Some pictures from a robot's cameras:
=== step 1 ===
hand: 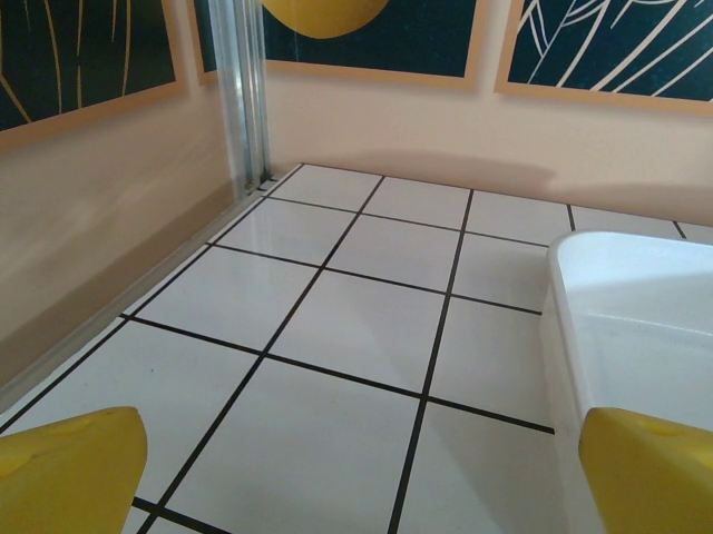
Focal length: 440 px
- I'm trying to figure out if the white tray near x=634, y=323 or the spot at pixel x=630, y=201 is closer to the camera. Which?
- the white tray near x=634, y=323
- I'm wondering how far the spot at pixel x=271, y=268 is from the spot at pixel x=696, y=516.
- 30.6 cm
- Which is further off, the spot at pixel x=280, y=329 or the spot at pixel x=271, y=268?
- the spot at pixel x=271, y=268
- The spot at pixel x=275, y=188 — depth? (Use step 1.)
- 46.7 cm
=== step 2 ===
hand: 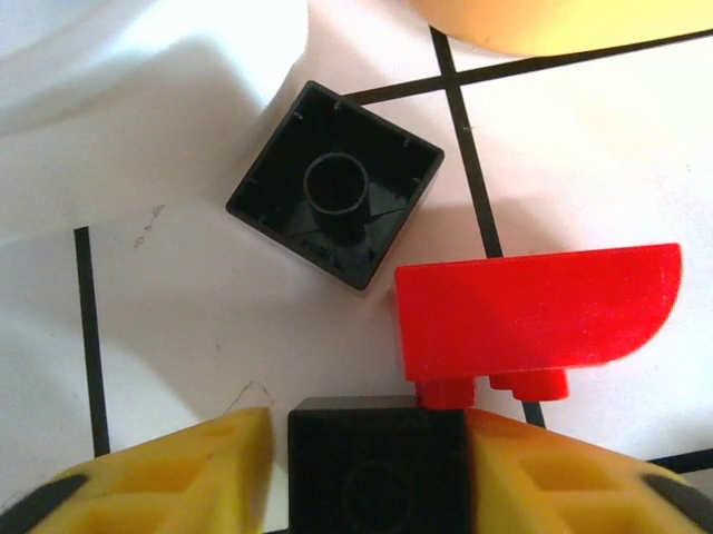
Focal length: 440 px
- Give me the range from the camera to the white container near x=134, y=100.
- 11.2 cm
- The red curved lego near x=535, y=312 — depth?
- 7.1 cm
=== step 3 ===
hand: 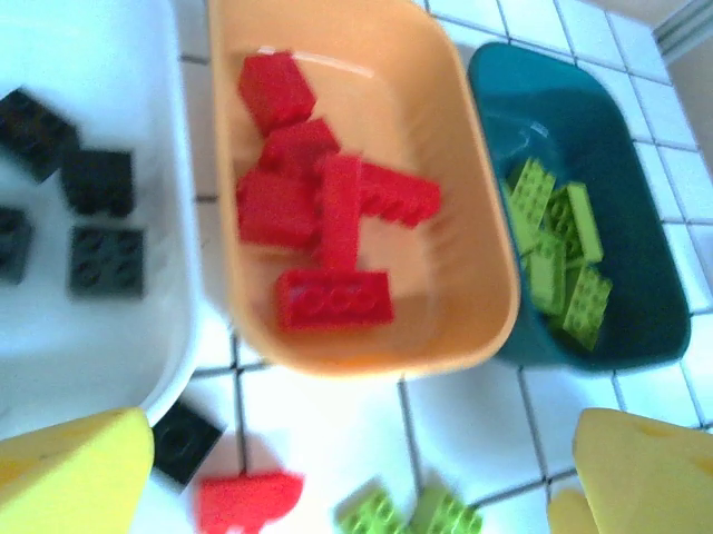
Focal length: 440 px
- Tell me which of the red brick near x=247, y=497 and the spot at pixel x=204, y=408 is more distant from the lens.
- the spot at pixel x=204, y=408
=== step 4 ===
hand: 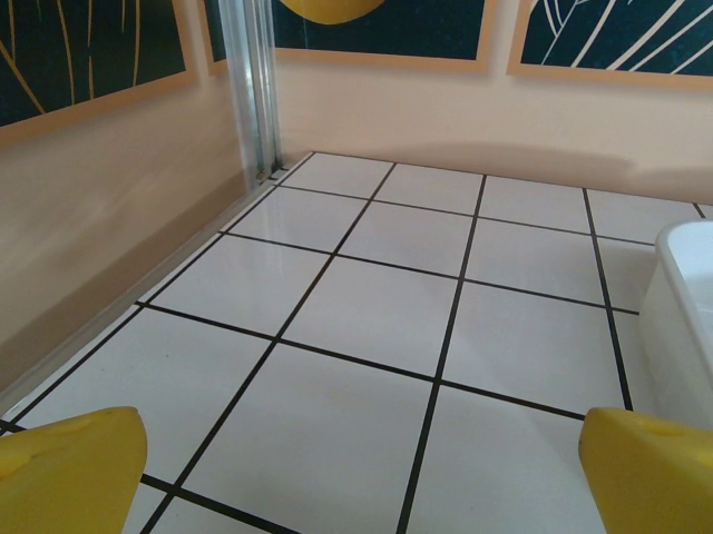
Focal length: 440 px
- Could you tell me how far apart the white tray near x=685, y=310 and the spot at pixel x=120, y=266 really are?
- 38.8 cm
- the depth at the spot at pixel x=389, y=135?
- 49.2 cm
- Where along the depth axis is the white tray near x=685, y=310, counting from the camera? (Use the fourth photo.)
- 20.2 cm
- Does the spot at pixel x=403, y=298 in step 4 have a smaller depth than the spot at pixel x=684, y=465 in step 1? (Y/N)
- N
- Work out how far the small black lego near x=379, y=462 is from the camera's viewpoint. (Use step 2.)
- 8.0 cm
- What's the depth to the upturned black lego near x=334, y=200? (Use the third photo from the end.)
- 8.7 cm
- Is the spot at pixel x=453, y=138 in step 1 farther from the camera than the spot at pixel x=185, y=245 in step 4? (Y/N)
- Y
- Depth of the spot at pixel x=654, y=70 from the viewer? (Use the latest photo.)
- 38.5 cm
